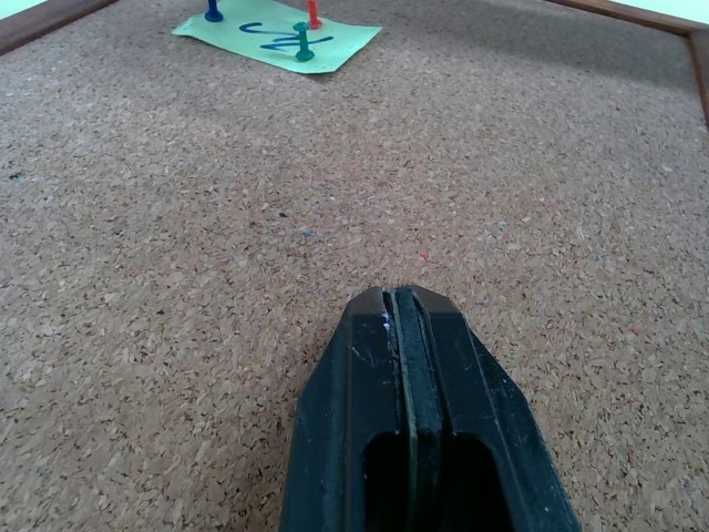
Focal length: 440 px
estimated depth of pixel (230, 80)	7 in
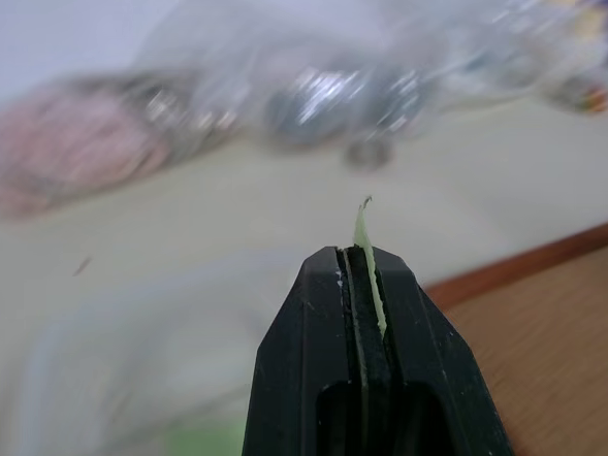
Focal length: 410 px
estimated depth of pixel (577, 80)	20 in
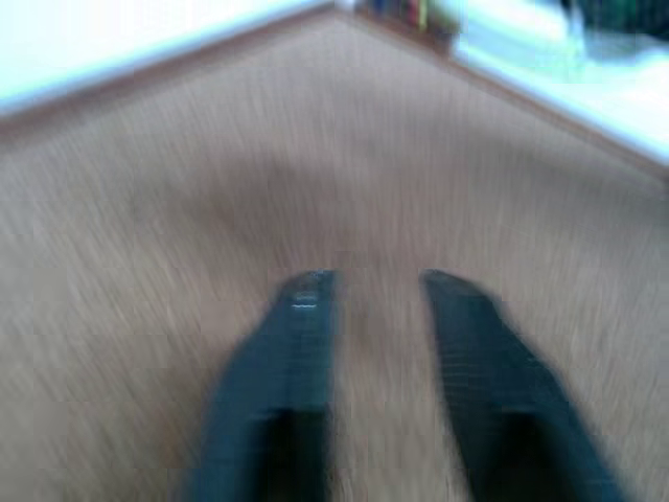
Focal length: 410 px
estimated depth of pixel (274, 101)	8 in
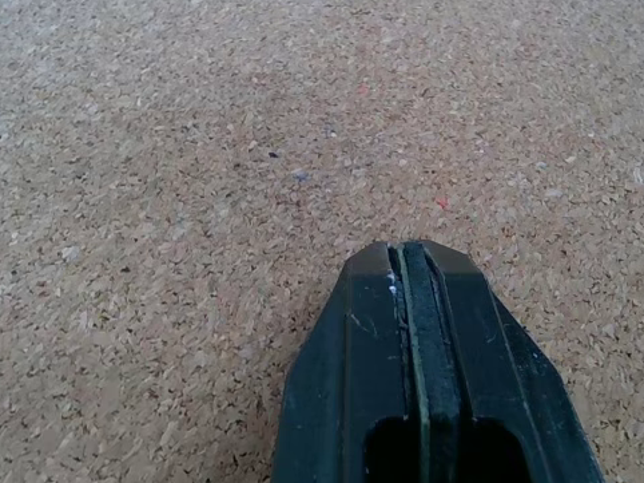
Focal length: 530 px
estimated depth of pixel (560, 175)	5 in
